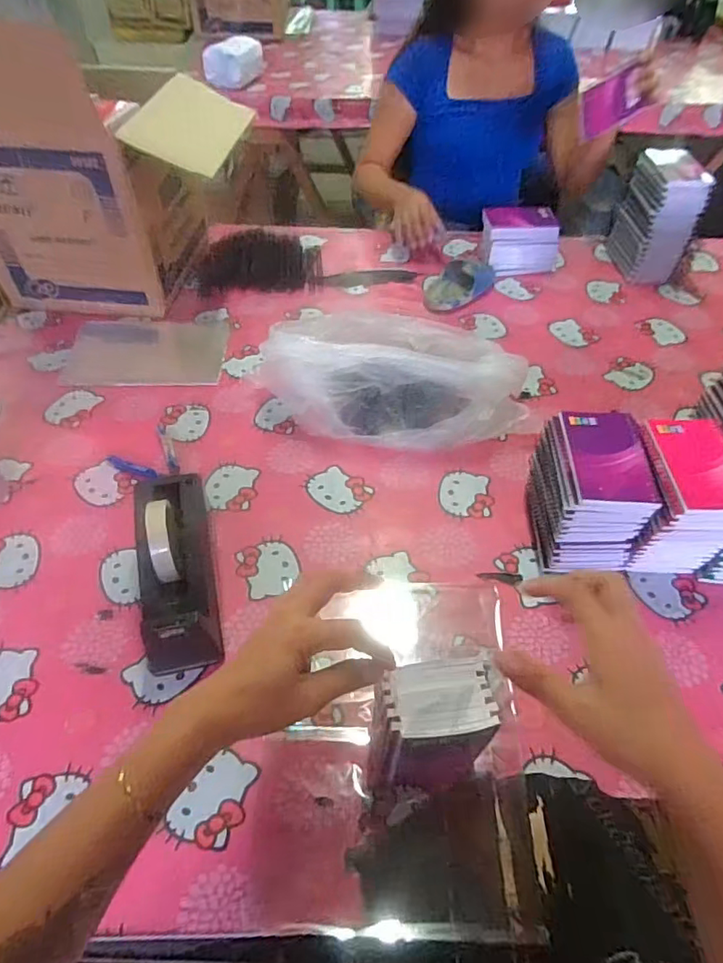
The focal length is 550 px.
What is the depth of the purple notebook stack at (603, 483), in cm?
64.9
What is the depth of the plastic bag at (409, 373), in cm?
82.1
